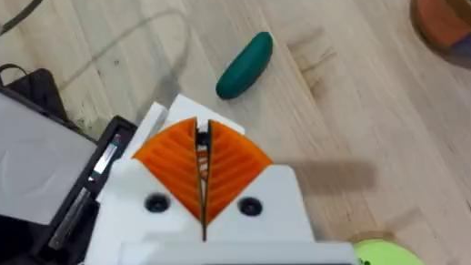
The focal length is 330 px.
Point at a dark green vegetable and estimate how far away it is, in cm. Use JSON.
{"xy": [245, 66], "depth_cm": 36.7}
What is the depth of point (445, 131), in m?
0.356
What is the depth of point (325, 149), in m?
0.373
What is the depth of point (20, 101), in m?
0.174
